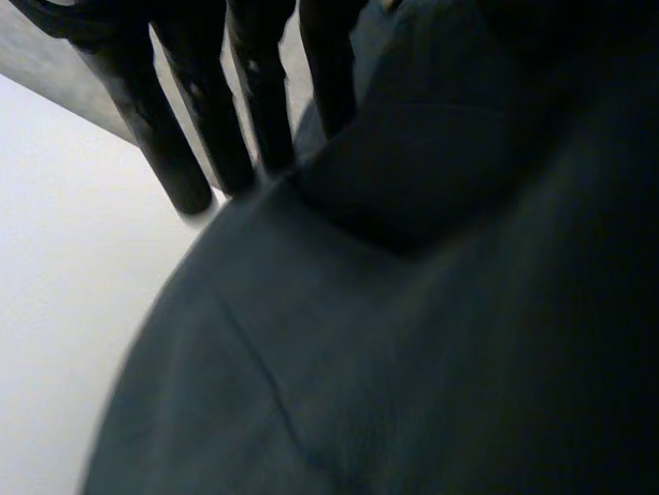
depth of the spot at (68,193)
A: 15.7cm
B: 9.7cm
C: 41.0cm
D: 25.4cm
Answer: C
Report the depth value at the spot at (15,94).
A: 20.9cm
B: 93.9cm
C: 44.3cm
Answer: C
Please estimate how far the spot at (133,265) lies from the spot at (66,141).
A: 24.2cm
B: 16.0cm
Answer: B
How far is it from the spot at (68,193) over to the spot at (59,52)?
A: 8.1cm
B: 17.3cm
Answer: B
